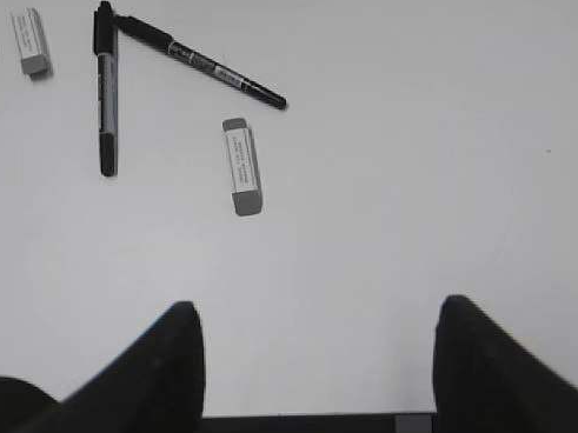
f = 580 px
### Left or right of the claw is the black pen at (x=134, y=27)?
left

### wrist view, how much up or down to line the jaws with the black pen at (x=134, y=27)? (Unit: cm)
2.8 up

